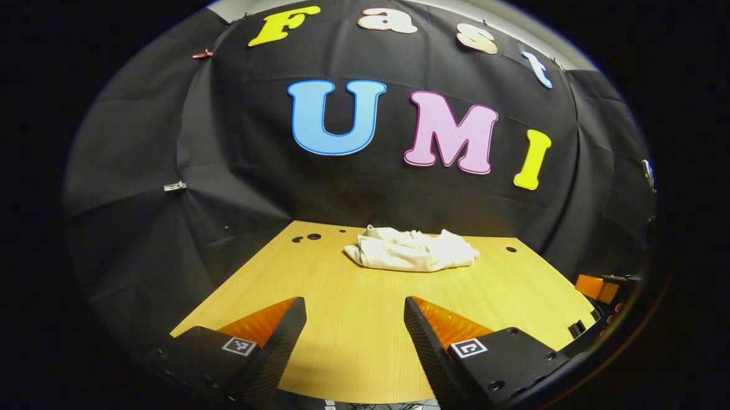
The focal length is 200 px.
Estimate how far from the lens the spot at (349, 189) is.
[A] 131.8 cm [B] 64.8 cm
[B] 64.8 cm

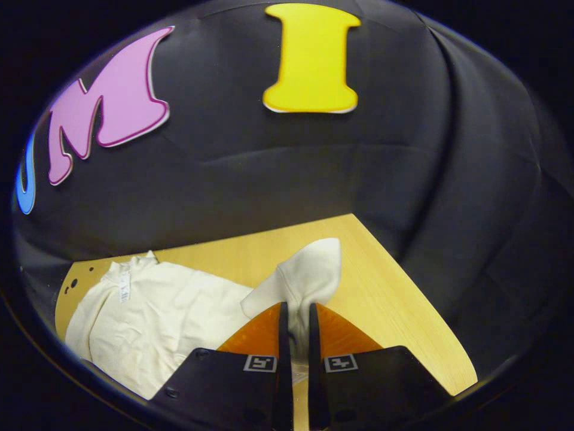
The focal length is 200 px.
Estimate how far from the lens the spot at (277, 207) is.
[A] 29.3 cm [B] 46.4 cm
[B] 46.4 cm

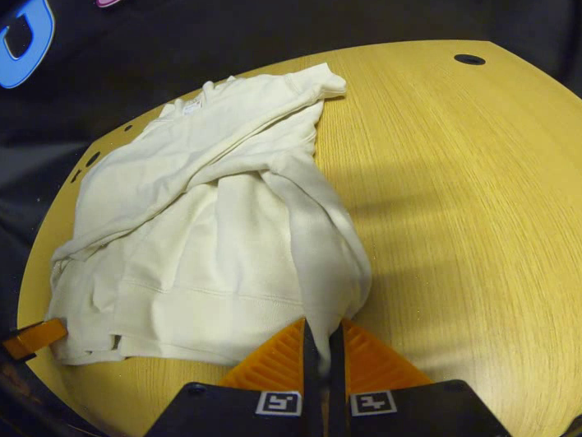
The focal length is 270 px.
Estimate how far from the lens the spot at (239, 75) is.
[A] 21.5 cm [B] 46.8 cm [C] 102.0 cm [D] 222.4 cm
[B] 46.8 cm

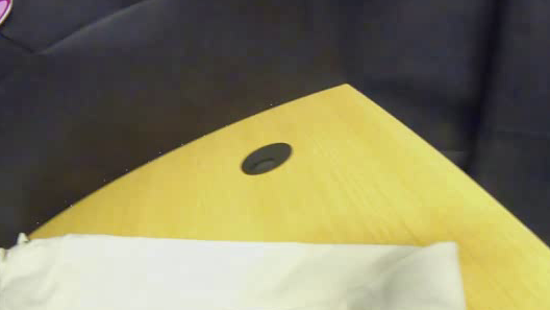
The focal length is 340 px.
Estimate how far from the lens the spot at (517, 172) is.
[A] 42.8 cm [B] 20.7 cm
[A] 42.8 cm

